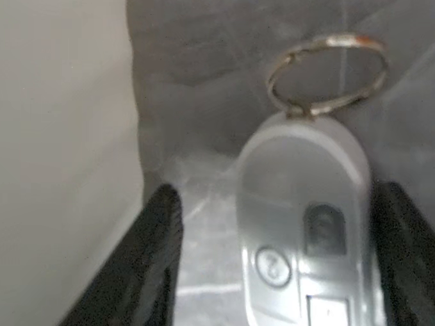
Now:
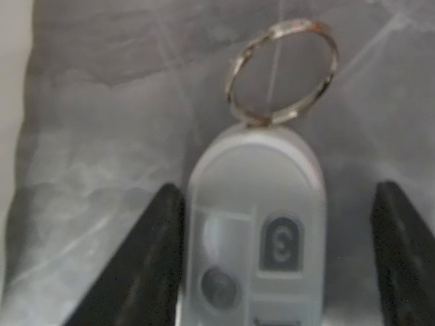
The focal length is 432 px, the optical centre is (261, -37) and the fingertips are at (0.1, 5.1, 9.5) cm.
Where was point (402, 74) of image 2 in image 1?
out of view
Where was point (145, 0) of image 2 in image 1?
[210, 4]
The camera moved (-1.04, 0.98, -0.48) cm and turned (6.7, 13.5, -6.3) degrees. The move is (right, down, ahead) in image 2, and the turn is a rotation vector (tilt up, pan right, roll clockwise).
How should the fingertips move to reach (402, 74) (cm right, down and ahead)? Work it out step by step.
Match in image 1: out of view, so can't triangulate
Estimated depth ≈ 9.4 cm
Right of the camera = (x - centre x) × depth / focal length = (402 - 261) × 9.4 / 432 = 3.1 cm
Down from the camera = (y - centre y) × depth / focal length = (74 - (-37)) × 9.4 / 432 = 2.4 cm
From the fingertips = (right, down, depth) - fingertips = (3.1, 2.4, 9.4) - (0.1, 5.1, 9.5) = (3.0, -2.7, -0.1) cm
Between the fingers? no
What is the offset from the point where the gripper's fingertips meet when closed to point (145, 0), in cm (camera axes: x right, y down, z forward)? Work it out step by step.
Match in image 1: (210, 4)
Lens distortion: small
Corrected for the turn = (210, 4) rotated by (-6.7, -13.5, 6.3) degrees = (92, 48)
Parallax in x = 92 - 145 = -53 px
Pixels from centre = 92 - 261 = -169 px
Depth = (focal length × move right - pixels from centre × move ahead) / parallax = (432 × (-1.04) - (-169) × (-0.48)) / (-53) = (-449.28 - 81.12) / (-53) = -530.4 / (-53) = 10.0 cm
Right of the camera = (x - centre x) × depth / focal length = (145 - 261) × 10.0 / 432 = -2.7 cm
Down from the camera = (y - centre y) × depth / focal length = (0 - (-37)) × 10.0 / 432 = 0.9 cm
From the fingertips = (right, down, depth) - fingertips = (-2.7, 0.9, 10.0) - (0.1, 5.1, 9.5) = (-2.8, -4.2, 0.5) cm
Between the fingers? no
